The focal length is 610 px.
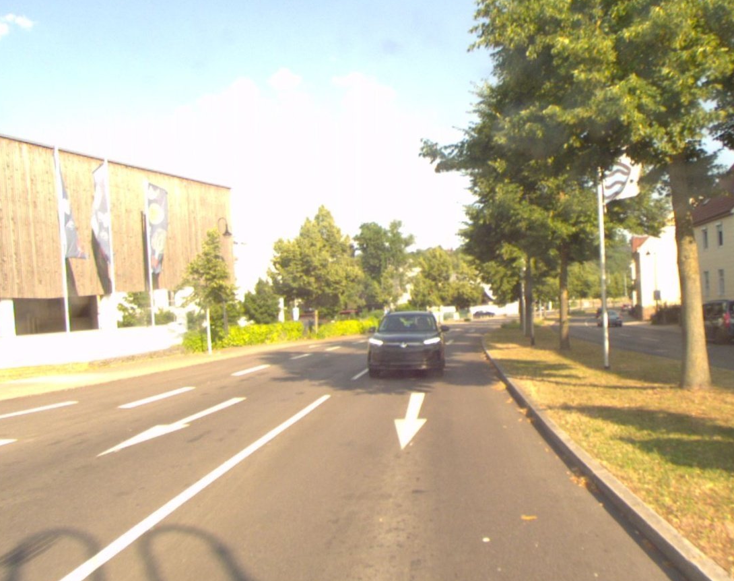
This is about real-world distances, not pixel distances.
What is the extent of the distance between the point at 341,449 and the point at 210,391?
7.48 m

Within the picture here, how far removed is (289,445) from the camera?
8018 millimetres

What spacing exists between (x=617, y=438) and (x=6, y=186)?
23.9 meters

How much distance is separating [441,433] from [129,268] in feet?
76.8

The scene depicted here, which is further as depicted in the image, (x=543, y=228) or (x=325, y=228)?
(x=325, y=228)

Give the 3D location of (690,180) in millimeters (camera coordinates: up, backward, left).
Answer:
(1960, -10823, -5868)

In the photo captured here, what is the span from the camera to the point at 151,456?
7767 mm

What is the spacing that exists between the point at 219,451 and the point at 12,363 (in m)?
19.3

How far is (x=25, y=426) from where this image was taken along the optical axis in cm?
1045

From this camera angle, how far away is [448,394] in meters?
12.3

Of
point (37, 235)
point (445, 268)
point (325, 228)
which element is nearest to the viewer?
point (37, 235)

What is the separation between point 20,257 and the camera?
2399 centimetres

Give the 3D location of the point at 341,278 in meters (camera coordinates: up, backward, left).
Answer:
(0.68, -39.54, 1.47)

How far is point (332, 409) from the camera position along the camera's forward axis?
10.8m

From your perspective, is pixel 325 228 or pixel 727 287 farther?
pixel 325 228

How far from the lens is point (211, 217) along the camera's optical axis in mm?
33695

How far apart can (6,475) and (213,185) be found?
28.4 metres

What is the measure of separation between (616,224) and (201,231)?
2174cm

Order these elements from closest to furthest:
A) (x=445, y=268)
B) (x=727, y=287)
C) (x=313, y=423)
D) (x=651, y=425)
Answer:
(x=651, y=425)
(x=313, y=423)
(x=727, y=287)
(x=445, y=268)

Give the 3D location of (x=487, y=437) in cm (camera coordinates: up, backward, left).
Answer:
(-194, -789, -160)

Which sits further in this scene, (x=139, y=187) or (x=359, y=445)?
(x=139, y=187)

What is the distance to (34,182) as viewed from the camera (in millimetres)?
24952

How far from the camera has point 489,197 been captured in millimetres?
19803
